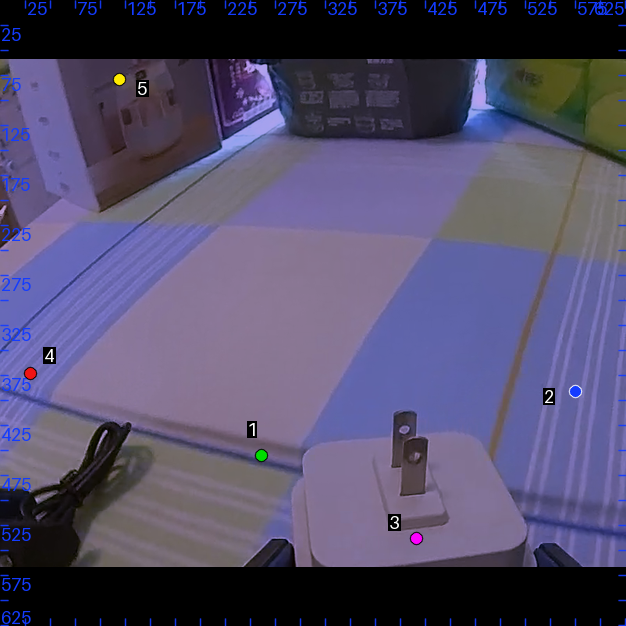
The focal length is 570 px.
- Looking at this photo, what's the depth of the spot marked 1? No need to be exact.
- 224 mm.
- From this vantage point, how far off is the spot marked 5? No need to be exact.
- 427 mm.
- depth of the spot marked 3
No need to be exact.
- 115 mm.
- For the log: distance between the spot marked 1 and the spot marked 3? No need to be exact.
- 117 mm.
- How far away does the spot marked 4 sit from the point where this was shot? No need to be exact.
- 302 mm.
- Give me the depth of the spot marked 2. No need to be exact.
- 221 mm.
